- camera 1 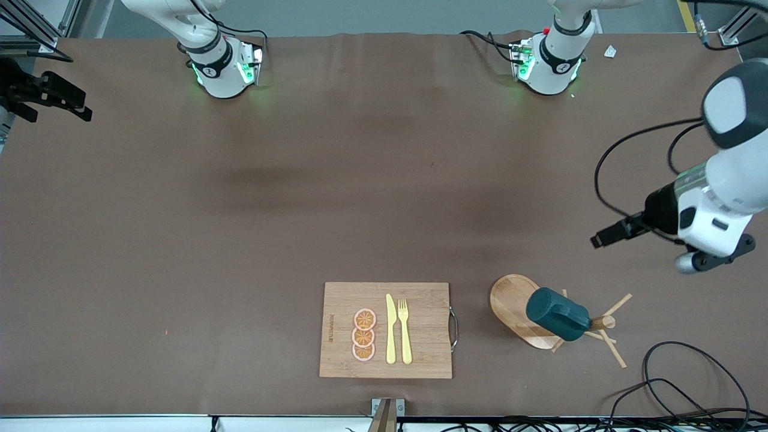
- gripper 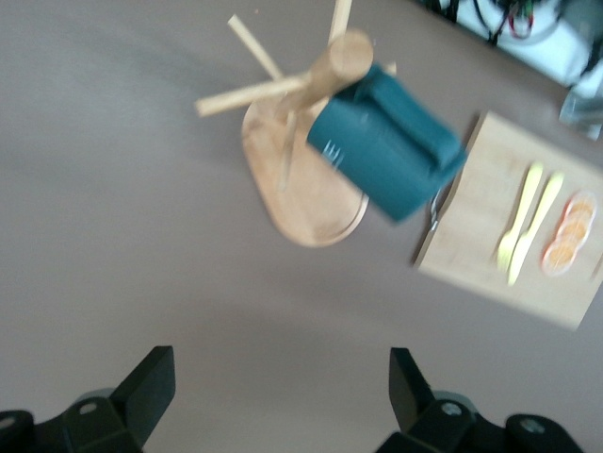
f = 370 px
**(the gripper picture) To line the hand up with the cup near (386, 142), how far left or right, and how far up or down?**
0.064 m right and 0.112 m up, roughly.

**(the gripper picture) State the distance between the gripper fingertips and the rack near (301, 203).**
It's 0.340 m.

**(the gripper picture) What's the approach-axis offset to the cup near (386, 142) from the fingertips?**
Close to 0.083 m.

